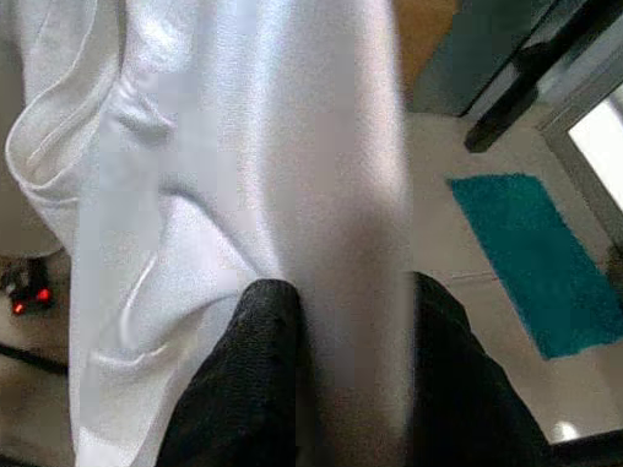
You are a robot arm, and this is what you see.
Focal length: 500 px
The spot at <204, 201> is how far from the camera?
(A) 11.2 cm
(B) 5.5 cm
A
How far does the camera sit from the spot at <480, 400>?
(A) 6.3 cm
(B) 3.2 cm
A
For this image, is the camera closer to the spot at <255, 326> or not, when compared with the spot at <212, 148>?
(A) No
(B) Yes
B
